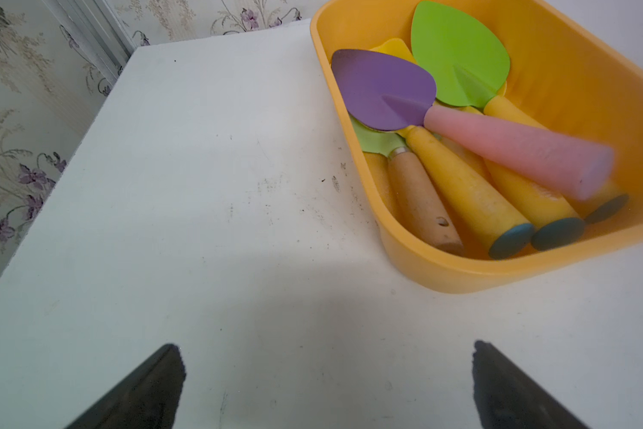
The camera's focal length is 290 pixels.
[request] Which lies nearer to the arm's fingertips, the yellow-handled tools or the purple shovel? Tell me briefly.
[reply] The yellow-handled tools are the nearer one.
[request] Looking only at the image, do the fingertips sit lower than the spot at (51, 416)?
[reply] No.
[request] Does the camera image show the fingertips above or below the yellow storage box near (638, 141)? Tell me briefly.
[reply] The fingertips appear below the yellow storage box near (638, 141) in the camera image.
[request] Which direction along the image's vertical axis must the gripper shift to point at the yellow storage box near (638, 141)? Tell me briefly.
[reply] Up, in the image.
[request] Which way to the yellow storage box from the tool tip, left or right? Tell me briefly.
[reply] Right, judging by the image.
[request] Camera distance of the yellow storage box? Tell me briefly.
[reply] Maybe 158 millimeters.
